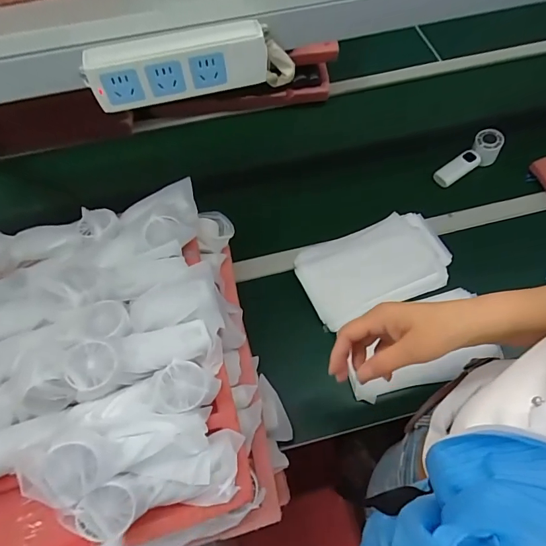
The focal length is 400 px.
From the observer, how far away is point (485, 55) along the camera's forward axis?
1.073 meters

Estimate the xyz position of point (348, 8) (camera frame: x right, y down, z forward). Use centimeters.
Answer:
(7.6, -26.9, 40.8)

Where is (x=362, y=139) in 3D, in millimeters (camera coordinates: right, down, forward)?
(245, -364, 1096)

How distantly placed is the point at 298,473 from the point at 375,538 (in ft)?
1.869

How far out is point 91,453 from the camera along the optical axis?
381mm

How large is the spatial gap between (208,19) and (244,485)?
1.577 ft

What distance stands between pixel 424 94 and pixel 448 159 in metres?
0.307

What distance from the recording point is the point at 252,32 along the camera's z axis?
379mm

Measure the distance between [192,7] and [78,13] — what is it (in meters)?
0.113

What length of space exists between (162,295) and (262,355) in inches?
9.42

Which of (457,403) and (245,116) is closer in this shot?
(457,403)

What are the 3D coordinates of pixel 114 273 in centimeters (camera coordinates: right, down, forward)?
(-20.0, 0.1, 50.4)

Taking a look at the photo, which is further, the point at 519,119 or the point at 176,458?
the point at 519,119

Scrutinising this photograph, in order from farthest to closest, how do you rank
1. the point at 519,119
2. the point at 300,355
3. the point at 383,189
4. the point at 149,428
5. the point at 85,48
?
the point at 519,119 → the point at 383,189 → the point at 300,355 → the point at 149,428 → the point at 85,48

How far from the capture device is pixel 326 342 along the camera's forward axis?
68.4 cm

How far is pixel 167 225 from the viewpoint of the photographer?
0.519 metres

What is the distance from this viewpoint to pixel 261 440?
1.720 feet

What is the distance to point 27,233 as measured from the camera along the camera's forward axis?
1.829 ft

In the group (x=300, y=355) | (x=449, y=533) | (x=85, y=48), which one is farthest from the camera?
(x=300, y=355)

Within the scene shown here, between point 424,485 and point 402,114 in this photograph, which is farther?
point 402,114

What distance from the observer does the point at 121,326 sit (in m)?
0.464

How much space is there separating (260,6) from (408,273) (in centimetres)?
49.0

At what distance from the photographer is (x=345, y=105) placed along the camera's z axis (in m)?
1.019
